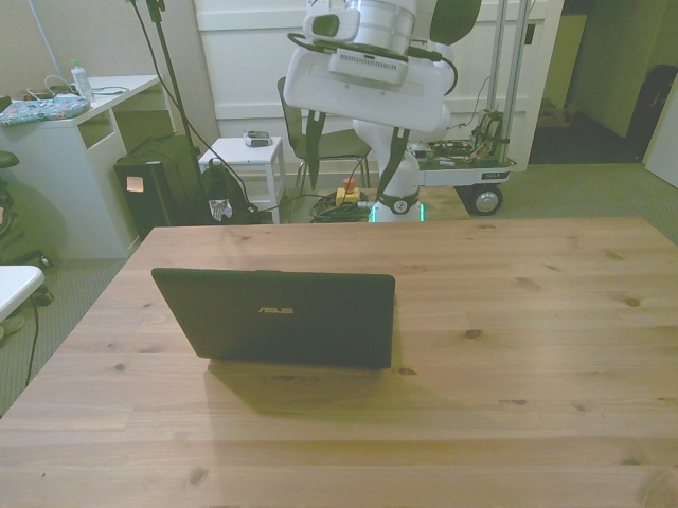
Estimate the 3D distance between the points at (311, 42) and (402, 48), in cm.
10.3
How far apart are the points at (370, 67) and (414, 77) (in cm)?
5.4
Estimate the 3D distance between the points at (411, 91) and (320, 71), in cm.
11.1
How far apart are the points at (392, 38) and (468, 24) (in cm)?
14.8
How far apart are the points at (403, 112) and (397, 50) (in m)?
0.068
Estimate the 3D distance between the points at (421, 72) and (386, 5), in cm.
8.1
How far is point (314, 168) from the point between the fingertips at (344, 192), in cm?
5.1
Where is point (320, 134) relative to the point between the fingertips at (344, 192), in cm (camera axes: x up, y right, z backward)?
6.7, -3.1, 2.7
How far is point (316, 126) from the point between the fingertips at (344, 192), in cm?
9.0
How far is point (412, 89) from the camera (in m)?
0.493
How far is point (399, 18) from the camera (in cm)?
45.6
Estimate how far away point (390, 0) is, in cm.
45.0
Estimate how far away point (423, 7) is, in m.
0.524
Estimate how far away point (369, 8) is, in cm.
44.9
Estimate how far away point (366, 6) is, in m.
0.450
